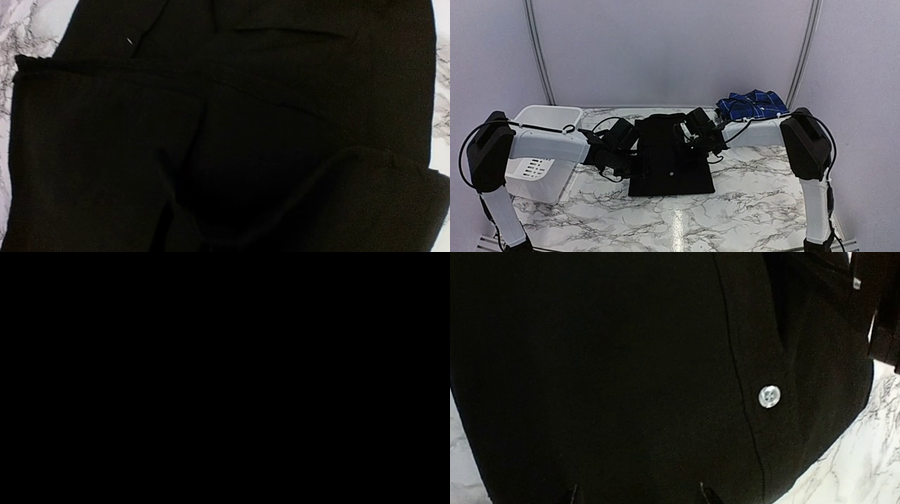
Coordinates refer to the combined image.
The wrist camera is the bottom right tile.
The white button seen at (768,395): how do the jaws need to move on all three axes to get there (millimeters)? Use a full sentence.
The gripper-frame move from the fingertips to the white button seen at (768,395) is 67 millimetres right, 1 millimetre up and 61 millimetres forward.
